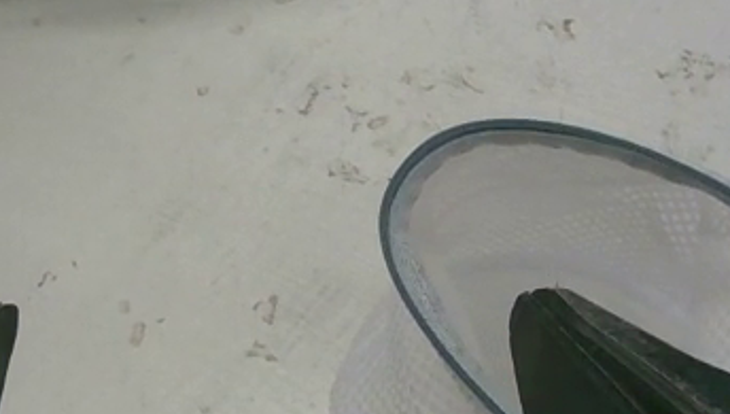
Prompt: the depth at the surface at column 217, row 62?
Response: 49.8 cm

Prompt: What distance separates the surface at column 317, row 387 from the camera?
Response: 38.0 cm

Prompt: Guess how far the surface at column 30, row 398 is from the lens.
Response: 39.6 cm

